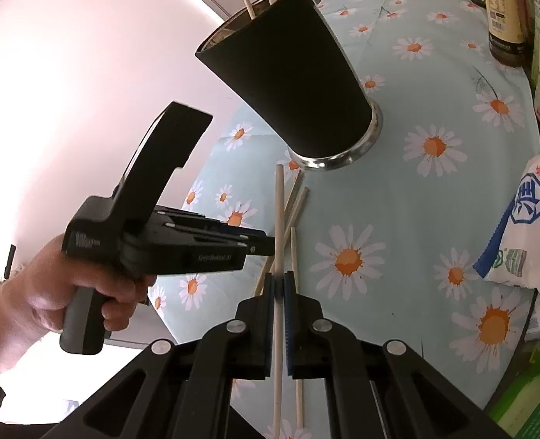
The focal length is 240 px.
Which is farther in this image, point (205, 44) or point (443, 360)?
point (205, 44)

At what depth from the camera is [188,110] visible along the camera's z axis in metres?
0.125

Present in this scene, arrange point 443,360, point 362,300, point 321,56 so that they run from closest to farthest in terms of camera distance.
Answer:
point 443,360 → point 321,56 → point 362,300

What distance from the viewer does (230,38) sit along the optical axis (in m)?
0.122

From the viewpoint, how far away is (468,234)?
13.3 centimetres

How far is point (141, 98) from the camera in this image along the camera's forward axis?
3.669 ft

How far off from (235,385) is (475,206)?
0.276 metres

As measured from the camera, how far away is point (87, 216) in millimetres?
104

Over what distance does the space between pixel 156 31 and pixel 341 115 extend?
151.8cm

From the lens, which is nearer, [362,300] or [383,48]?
[362,300]

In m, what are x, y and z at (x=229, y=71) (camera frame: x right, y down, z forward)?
(-0.032, -0.112, 0.155)

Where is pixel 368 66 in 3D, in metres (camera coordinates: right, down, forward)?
(0.133, -0.211, 0.259)

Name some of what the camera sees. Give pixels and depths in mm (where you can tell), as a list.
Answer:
- cup (291, 78): 154 mm
- pale chopstick (278, 204)

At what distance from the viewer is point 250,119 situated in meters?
0.370

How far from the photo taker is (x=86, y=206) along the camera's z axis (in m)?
0.118

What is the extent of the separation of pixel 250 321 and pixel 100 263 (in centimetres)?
9.9

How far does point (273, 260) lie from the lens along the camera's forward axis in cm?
24.0

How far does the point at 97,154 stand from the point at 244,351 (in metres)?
1.435
